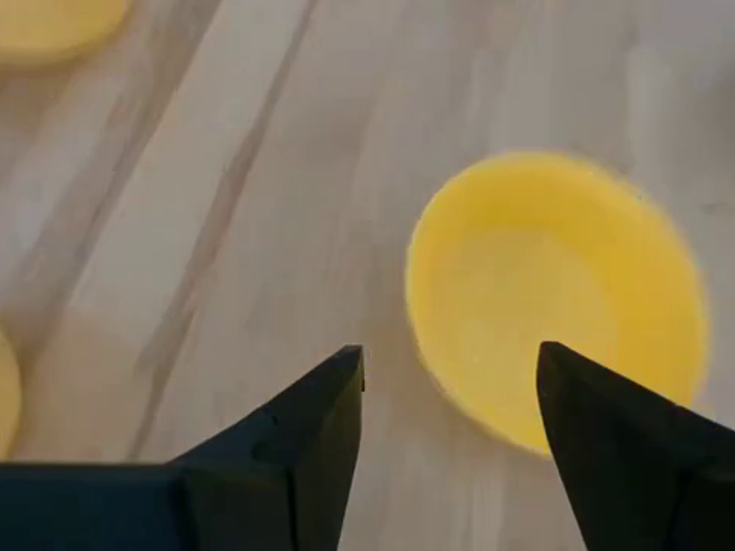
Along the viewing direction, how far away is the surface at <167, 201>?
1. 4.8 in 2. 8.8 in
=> 2.
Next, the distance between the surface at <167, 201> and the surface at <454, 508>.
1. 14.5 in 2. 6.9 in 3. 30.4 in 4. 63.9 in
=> 2.
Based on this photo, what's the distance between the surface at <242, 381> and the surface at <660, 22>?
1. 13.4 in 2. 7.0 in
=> 1.
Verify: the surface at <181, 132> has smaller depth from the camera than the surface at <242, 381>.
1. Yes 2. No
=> 2.
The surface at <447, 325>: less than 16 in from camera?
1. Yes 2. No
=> 1.
